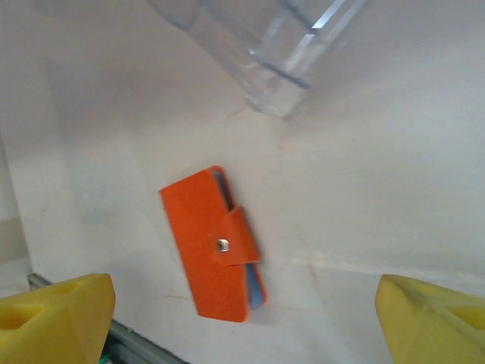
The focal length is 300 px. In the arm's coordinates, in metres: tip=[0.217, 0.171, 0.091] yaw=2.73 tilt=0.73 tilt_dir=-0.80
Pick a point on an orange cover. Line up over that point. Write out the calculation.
Orange cover: pixel (201, 219)
Going straight down, the gripper lands at: (344, 221)
Gap right in the picture ≈ -0.097 m
Gap up in the picture ≈ -0.018 m
Picture right, in the arm's axes = (cos(yaw), sin(yaw)) = (cos(2.73), sin(2.73)) = (-0.916, 0.400)
Picture up, in the arm's axes = (-sin(yaw), cos(yaw)) = (-0.400, -0.916)
Move = gap right × picture right + gap up × picture up = -0.097 × (-0.916, 0.400) + (-0.018) × (-0.400, -0.916) = (0.096, -0.022) m
Target = tip + move = (0.217, 0.171) + (0.096, -0.022) = (0.313, 0.149) m
Length of the move = √(0.096² + (-0.022)²) = 0.098 m
Already lined up (within 0.02 m)? 0.098 ≥ 0.02, so no
